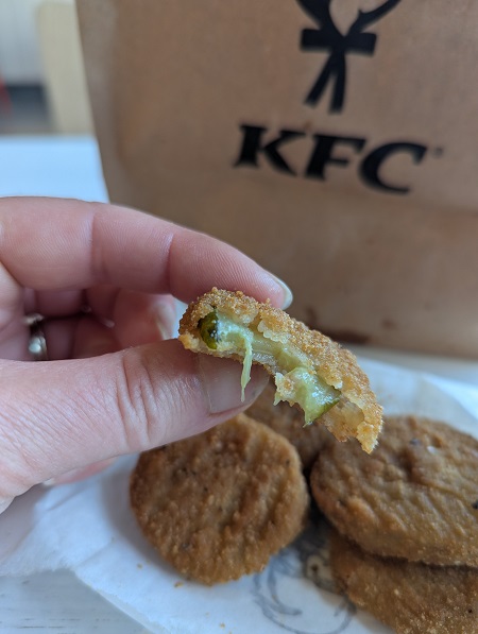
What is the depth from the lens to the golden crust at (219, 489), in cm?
13.0
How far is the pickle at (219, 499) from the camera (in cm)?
13.0
